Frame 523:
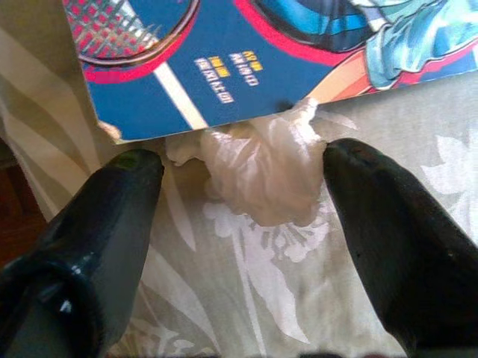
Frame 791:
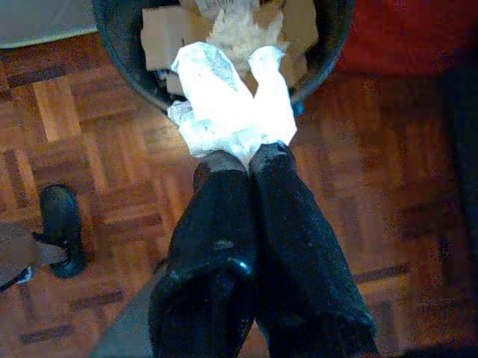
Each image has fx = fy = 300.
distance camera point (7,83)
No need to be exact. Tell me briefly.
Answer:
The distance from the camera to point (7,83) is 62cm.
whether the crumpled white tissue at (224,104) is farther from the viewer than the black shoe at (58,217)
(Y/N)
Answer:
N
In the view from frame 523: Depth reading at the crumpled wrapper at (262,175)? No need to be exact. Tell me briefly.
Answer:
The z-distance from the camera to the crumpled wrapper at (262,175) is 9cm.
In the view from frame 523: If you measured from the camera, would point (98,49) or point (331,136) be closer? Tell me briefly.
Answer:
Comparing how far point (98,49) and point (331,136) are from the camera, the nearer is point (98,49).
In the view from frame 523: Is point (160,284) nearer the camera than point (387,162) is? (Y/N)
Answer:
N
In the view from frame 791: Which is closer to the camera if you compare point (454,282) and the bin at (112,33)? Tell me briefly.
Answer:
Of point (454,282) and the bin at (112,33), the shallower in depth is the bin at (112,33).
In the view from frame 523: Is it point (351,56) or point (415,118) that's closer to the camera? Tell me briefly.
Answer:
Point (351,56) and point (415,118) differ in depth, and the closer of them is point (351,56).
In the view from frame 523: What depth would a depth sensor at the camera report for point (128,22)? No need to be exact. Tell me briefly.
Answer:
The range from the camera to point (128,22) is 8cm.
